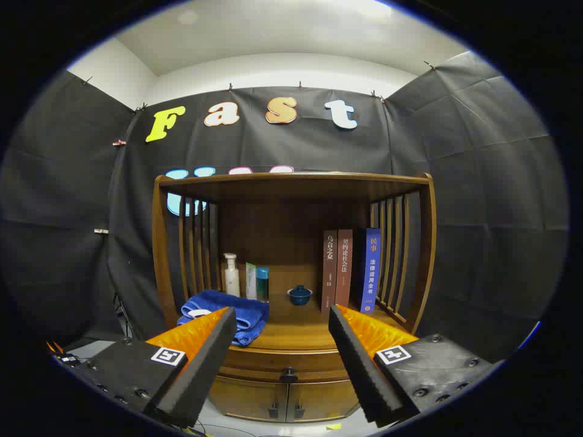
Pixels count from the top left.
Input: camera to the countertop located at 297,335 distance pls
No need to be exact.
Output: 0.37 metres
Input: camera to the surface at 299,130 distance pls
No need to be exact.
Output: 1.06 metres
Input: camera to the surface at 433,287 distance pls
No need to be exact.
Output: 0.74 metres
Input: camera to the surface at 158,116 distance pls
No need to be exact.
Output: 1.01 metres
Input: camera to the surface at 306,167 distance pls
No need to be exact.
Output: 1.05 metres
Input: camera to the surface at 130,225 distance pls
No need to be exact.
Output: 0.95 metres
